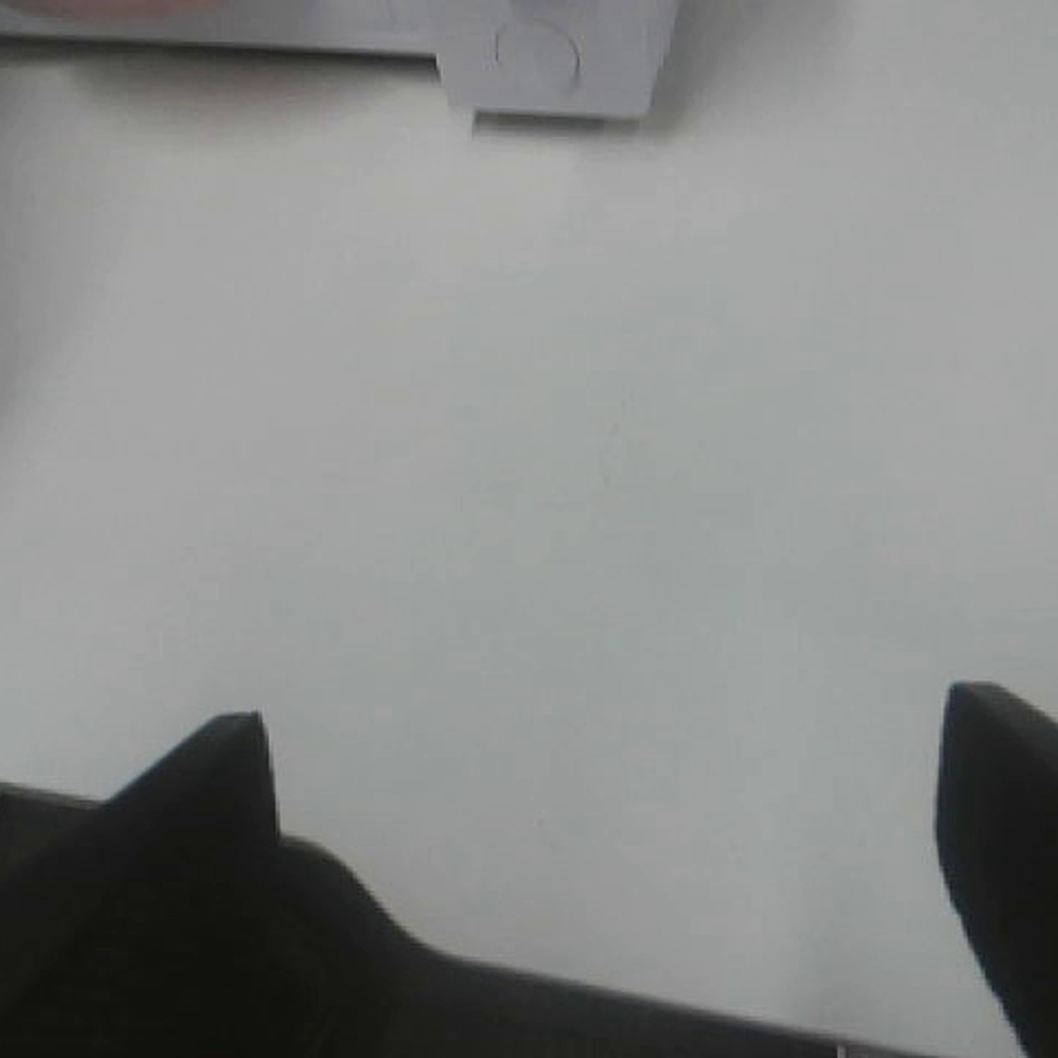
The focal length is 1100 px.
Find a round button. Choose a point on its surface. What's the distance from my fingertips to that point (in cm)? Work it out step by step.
Where the fingertips would meet: pixel (589, 773), depth ≈ 12.0 cm
Round button: pixel (538, 56), depth ≈ 46.5 cm
Forward = object depth − fingertip depth = 46.5 − 12.0 = 34.5 cm
Right of the fingertips ≈ -2.1 cm
Down from the fingertips ≈ -21.3 cm
Total distance = √(forward² + right² + down²) = √(34.5² + (-2.1)² + (-21.3)²) = 40.6 cm
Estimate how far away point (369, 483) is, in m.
0.420
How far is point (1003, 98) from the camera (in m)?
0.497
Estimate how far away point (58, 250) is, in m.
0.499
